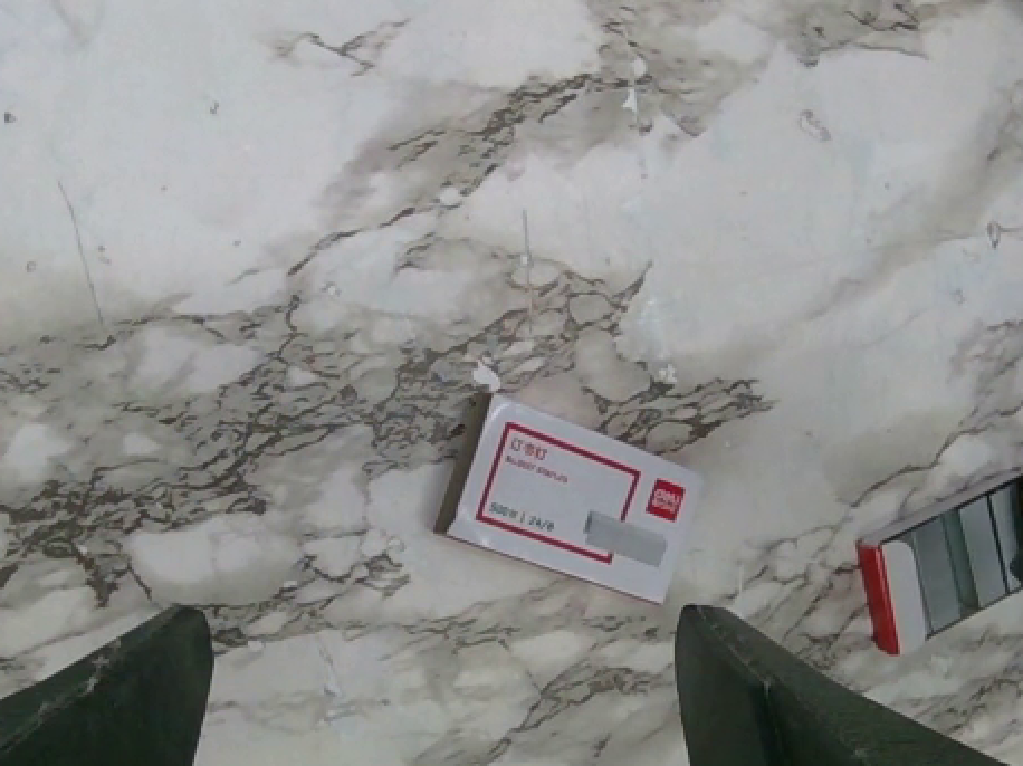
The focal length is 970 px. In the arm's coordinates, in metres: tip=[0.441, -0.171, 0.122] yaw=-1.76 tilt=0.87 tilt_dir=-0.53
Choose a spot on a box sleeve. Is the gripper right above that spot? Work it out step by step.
Box sleeve: at (570, 499)
Spot straight below the gripper: (311, 555)
Gap right in the image ~ 0.067 m
Gap up in the image ~ 0.013 m
Image right, in the arm's axes = (cos(yaw), sin(yaw)) = (cos(-1.76), sin(-1.76)) = (-0.188, -0.982)
Image up, in the arm's axes = (-sin(yaw), cos(yaw)) = (0.982, -0.188)
Move = gap right * image right + gap up * image up = 0.067 * (-0.188, -0.982) + 0.013 * (0.982, -0.188) = (0.000, -0.068) m
Goal = tip + move = (0.441, -0.171) + (0.000, -0.068) = (0.441, -0.239) m
Length of the move = sqrt(0.000**2 + (-0.068)**2) = 0.068 m
Lined up (within 0.02 m)? 0.068 >= 0.02, so no
